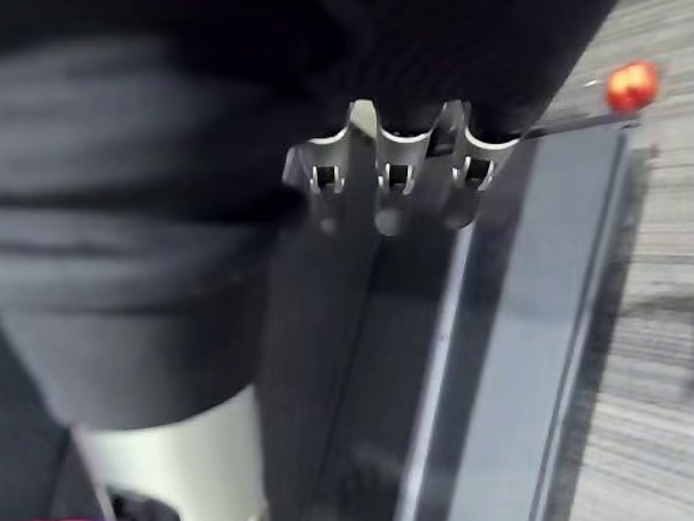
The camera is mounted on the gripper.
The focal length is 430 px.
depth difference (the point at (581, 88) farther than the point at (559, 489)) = 17.4 centimeters
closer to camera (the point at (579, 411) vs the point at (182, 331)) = the point at (182, 331)
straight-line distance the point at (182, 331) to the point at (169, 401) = 1.5 centimeters
